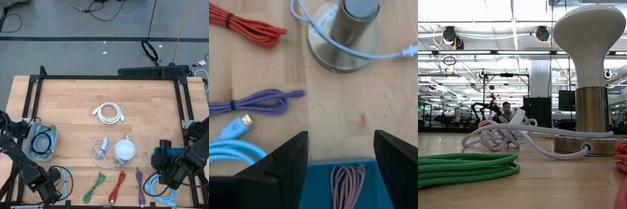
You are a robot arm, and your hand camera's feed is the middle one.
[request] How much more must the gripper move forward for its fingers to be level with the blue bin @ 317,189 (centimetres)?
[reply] 8.4 centimetres
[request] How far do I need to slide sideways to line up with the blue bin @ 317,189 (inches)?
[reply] 0.7 inches to the left
